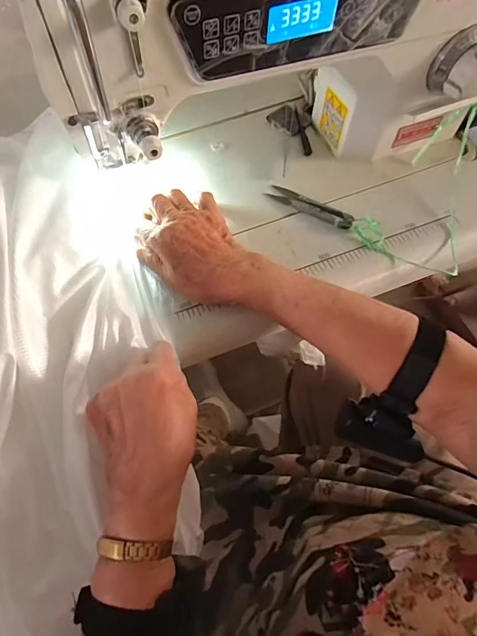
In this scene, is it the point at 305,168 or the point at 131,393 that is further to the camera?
the point at 305,168

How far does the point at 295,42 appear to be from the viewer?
31.2 centimetres

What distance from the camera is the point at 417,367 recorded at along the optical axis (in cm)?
31.4

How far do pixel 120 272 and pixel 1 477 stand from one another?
19.8 centimetres

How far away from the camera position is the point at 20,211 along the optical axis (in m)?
0.35

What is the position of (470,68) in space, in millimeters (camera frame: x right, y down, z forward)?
(203, -220, 367)

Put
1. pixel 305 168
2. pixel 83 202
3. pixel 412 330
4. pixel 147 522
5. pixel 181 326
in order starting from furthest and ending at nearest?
pixel 305 168
pixel 83 202
pixel 181 326
pixel 412 330
pixel 147 522

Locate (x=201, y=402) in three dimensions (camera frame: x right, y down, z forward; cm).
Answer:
(-7.9, 17.0, 82.1)

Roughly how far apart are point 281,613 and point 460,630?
15.3cm

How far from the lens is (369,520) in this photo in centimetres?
40.2

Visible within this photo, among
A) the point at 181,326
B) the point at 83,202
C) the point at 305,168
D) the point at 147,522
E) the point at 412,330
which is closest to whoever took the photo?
the point at 147,522

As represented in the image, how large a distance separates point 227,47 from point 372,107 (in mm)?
179

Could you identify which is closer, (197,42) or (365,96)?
(197,42)

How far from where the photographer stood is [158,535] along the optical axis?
0.28 meters

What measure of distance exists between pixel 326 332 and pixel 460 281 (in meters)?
0.82

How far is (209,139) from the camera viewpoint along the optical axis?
48.2 cm

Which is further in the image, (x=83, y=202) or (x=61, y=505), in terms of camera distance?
(x=83, y=202)

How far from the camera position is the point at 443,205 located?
0.44m

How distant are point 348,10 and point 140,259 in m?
0.27

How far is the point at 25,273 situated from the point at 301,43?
292 millimetres

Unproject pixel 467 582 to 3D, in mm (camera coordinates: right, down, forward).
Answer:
(136, 158, 261)

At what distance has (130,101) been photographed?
0.30 metres

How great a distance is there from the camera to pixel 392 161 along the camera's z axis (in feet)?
1.52
